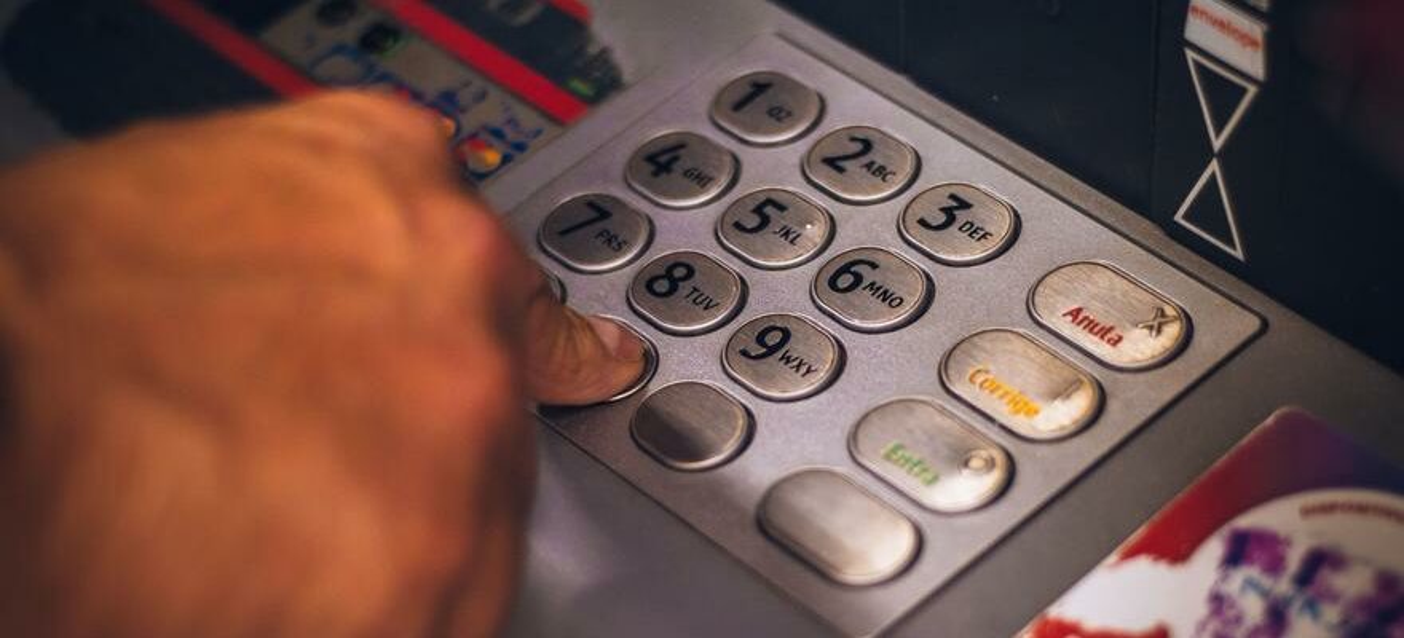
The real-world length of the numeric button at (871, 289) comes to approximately 1.6cm.
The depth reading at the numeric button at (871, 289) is 37.7cm.
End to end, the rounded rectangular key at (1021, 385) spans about 2.1cm.
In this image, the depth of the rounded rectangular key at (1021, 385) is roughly 36.2cm.
